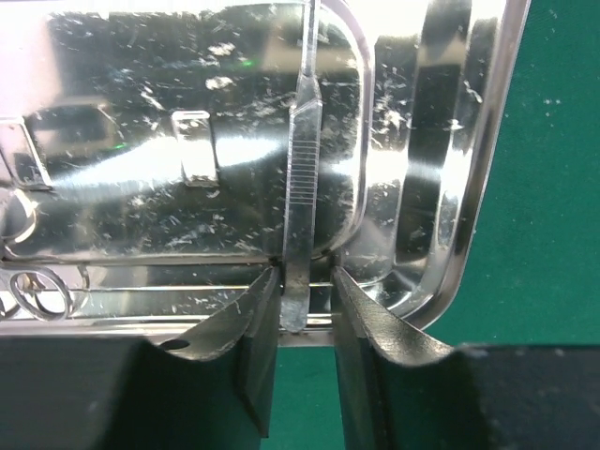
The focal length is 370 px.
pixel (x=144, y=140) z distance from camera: 12.0cm.
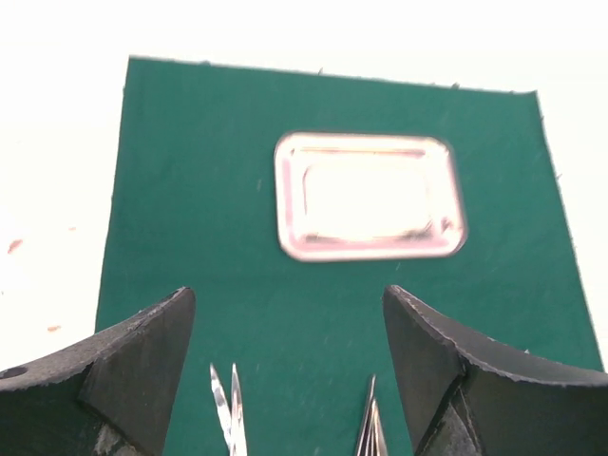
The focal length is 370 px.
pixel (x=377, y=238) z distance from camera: 47.2cm.
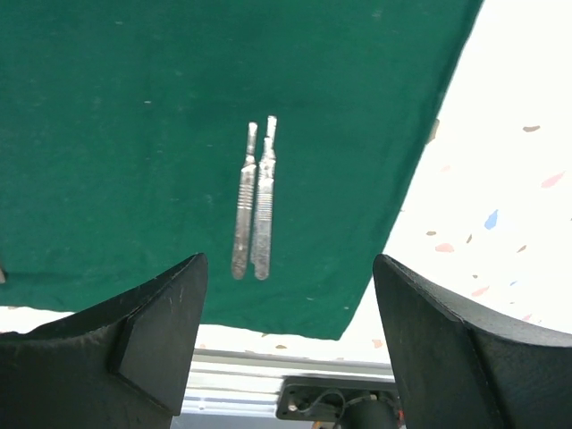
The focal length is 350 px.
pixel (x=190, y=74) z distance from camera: 21.5cm.
